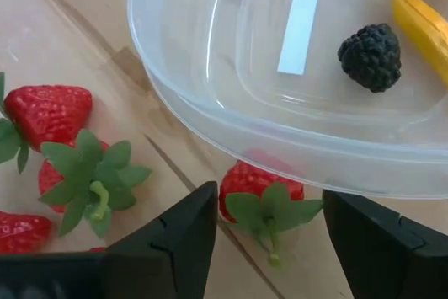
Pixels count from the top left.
(1) In standard pixel coordinates, does the tupperware at x=212, y=74 have a smaller x-coordinate than the dark bumpy berry at x=369, y=50?
Solution: yes
(2) Seen from the wrist camera, if a straight sideways move brings the gripper against the strawberry at x=15, y=232, which side of the strawberry at x=15, y=232, left or right, stays untouched?
Solution: left
(3) In a mirror-image copy of this photo, is the strawberry at x=15, y=232 to the left or right of the thin green leaf cap at x=94, y=190?
Solution: right
(4) A caption banner slides in from one edge of the photo. From which edge, bottom or top, must it come to cover the dark bumpy berry at x=369, y=50 before the thin green leaf cap at x=94, y=190?
Solution: top
